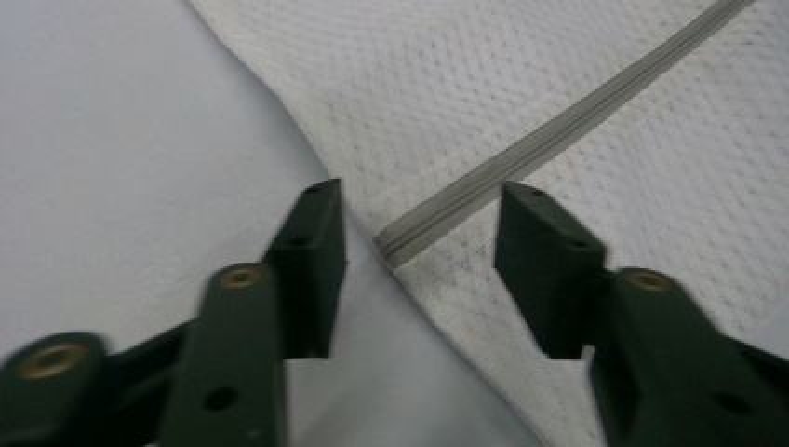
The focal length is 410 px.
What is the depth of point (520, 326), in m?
0.13
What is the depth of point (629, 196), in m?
0.15
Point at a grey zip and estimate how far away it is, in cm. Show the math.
Location: (548, 140)
Edges: (559, 115), (577, 141)
Apparent span = √((577 - 559)² + (141 - 115)²) = 32 px
True span ≈ 1.3 cm
Distance from the camera = focal length × true span / apparent span = 410 × 1.3 / 32 = 16.7 cm
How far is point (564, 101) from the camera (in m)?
0.16
